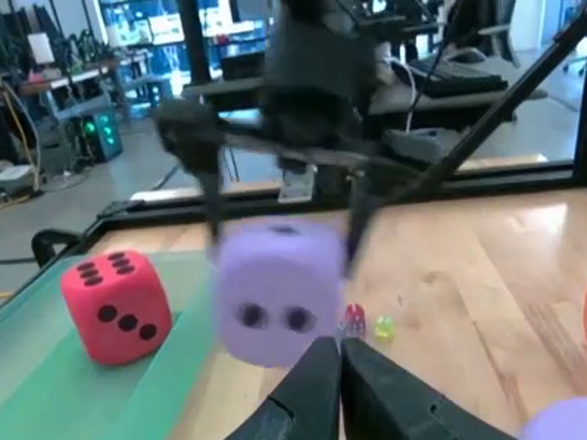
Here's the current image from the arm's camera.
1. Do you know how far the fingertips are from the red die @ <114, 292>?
13.3 in
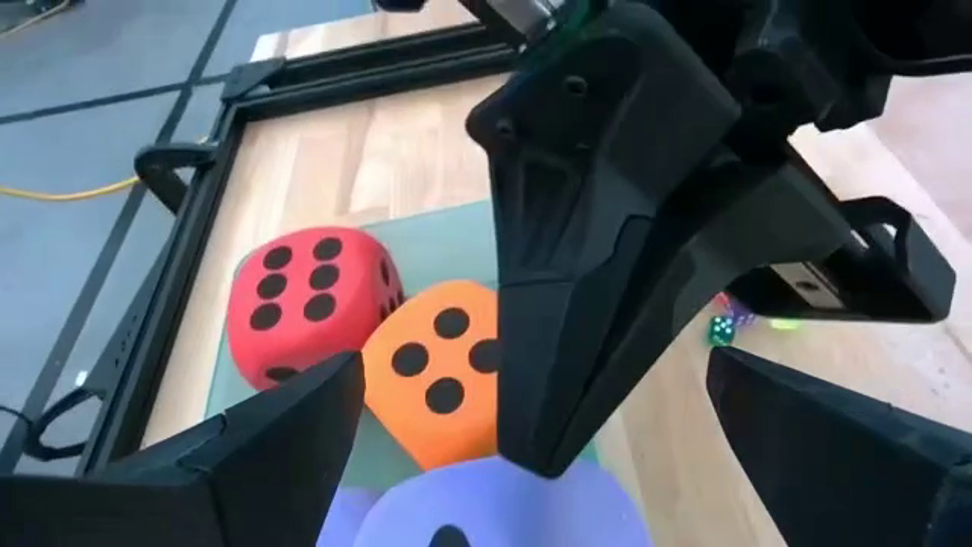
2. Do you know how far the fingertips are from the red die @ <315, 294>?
6.0 in
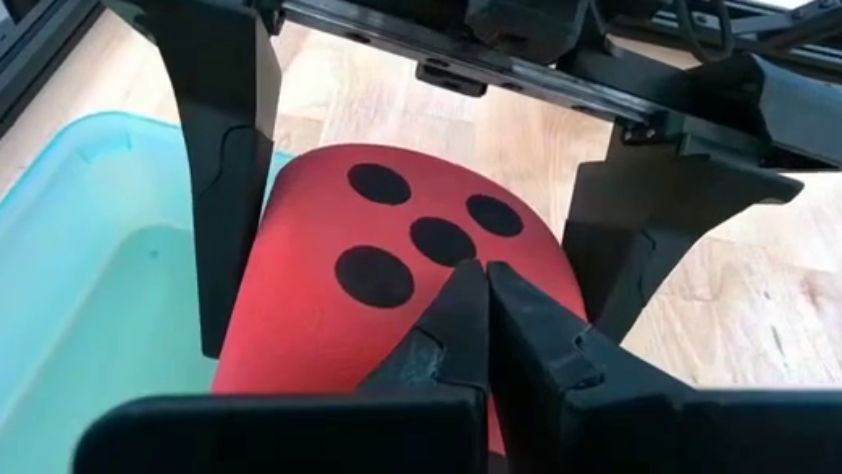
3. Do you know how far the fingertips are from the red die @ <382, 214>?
1.1 in
